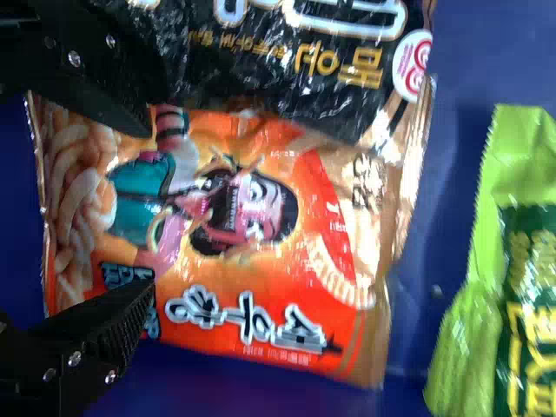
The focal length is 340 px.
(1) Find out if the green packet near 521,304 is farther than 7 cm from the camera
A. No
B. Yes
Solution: B
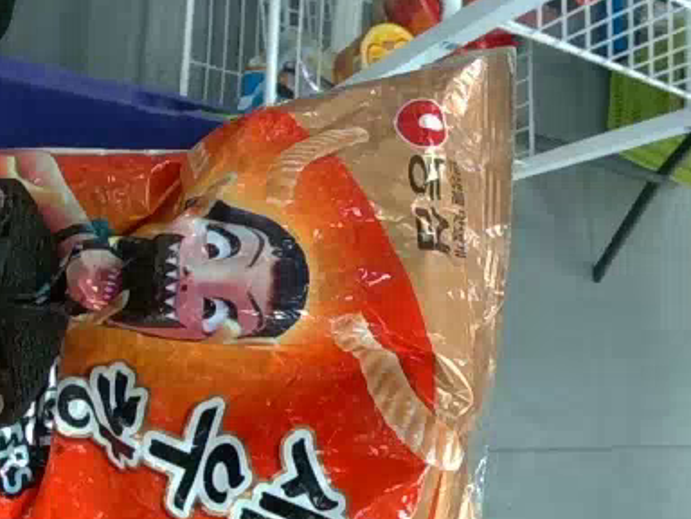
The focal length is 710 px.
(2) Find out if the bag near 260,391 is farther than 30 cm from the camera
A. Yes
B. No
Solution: B
